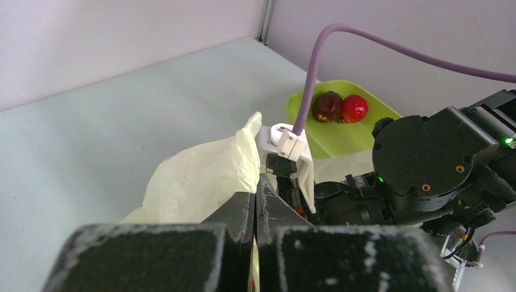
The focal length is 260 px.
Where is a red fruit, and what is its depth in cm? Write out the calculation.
Position in the image: (355, 107)
Opposite edges: (354, 95), (354, 122)
Size in pixels = 122 - 95 = 27 px
Real size: about 7.3 cm
Distance = focal length * real size / size in pixels = 260 * 7.3 / 27 = 70.3 cm
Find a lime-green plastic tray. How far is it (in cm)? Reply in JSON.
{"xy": [336, 139], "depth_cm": 67.9}
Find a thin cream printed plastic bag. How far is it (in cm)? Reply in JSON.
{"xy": [212, 170], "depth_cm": 15.6}
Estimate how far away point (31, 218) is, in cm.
41.7
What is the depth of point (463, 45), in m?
0.631
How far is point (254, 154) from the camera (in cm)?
14.7
